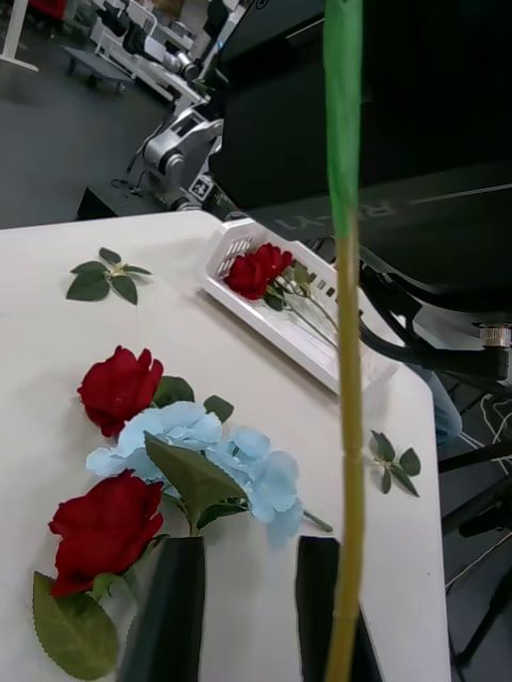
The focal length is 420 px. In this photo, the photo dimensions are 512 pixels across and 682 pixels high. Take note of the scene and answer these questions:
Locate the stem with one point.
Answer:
[346,426]

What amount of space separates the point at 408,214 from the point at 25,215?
236.4 cm

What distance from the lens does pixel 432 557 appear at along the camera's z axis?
534mm

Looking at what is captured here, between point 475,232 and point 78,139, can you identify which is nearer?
point 475,232

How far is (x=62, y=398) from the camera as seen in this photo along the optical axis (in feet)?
1.345

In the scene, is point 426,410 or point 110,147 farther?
point 110,147

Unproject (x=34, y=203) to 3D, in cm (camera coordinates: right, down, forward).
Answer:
(-116.5, -73.8, 220.8)

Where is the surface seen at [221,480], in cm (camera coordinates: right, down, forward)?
(-2.1, 9.1, 27.3)

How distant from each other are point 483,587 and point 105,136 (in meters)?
4.088

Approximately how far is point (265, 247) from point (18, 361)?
1.752 ft

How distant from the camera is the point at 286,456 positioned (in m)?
0.330

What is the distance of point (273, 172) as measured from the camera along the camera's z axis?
0.353 ft

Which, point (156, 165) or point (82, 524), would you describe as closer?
point (82, 524)

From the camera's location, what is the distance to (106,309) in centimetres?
55.0

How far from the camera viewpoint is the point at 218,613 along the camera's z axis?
0.335 metres

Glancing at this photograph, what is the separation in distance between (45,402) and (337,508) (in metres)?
0.351

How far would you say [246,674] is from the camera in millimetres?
313

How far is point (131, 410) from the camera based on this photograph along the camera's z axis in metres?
0.396
